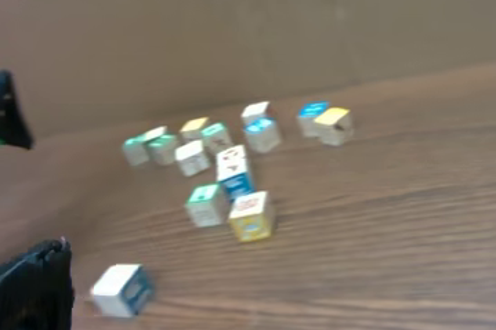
The camera sees the block seen at (123,287) at a depth of 36cm.
On the wrist cam picture, the block seen at (123,287) is away from where the fingers aim, vertically, by 22cm down.
Seen from the wrist camera, the block seen at (123,287) is offset from the fingertips by 15cm left.
